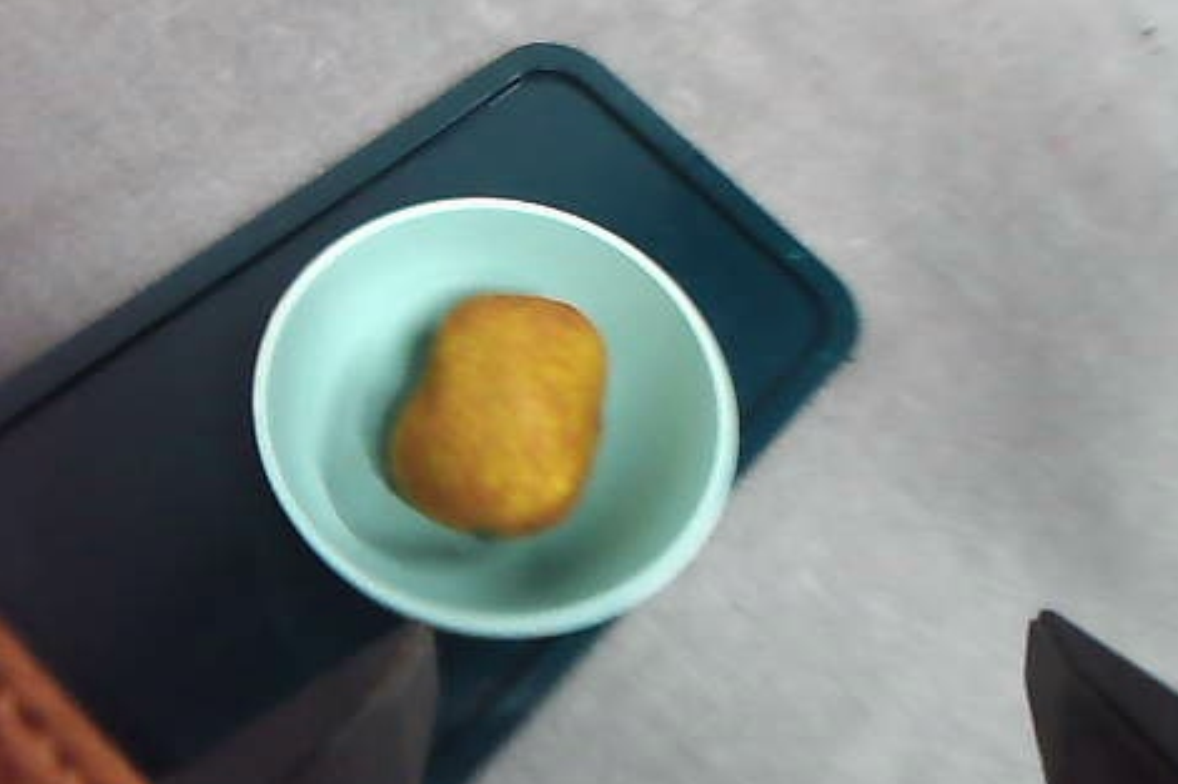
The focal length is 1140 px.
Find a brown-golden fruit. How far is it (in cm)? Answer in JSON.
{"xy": [500, 417], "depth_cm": 30.4}
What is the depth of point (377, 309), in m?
0.325
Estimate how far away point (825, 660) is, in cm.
35.5
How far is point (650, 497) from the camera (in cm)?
32.1
